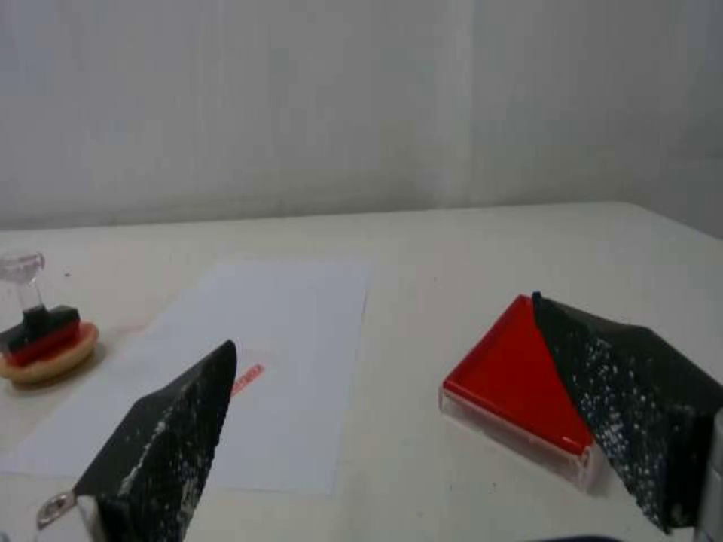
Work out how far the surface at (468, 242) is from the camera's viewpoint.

51.4 centimeters

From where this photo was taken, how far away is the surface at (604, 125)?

58.7 centimeters

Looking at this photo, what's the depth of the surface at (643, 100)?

57.2 centimeters

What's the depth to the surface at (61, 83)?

62.7 centimeters

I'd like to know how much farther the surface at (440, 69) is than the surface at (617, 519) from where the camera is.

40.0 centimeters

